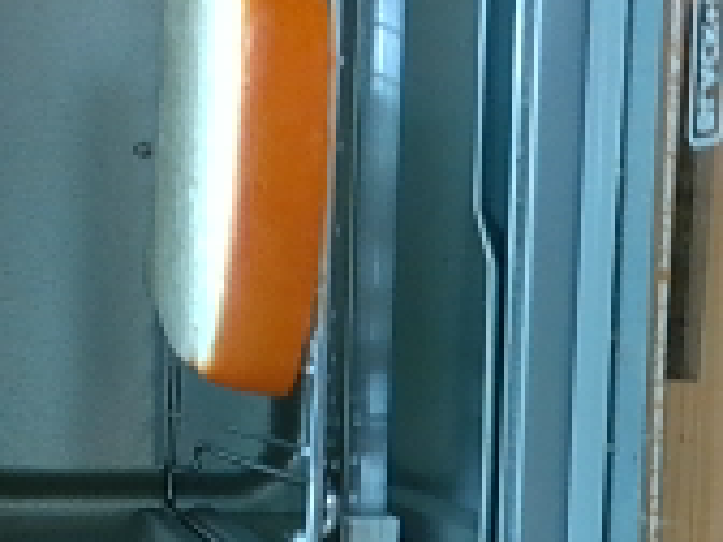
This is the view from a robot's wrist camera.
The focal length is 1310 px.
> Tell me the distance from the viewpoint to the point at (527, 389). A rough figure will do. Spell it out.
Thirty centimetres.
> I need to know: is the point at (415, 359) over 70 centimetres from the camera? True or false?
False.
> Tell me the distance between the camera and the point at (596, 423). A rough figure will do. Spell it out.
Twenty-nine centimetres.
> Would you say the point at (410, 182) is behind the point at (200, 260), depth-wise, from the camera's view? True or false?
True.
